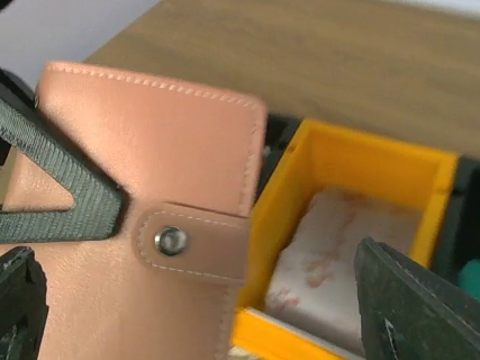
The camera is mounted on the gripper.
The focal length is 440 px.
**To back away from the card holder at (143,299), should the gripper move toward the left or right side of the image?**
right

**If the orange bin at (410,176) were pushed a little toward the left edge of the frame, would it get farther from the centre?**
no

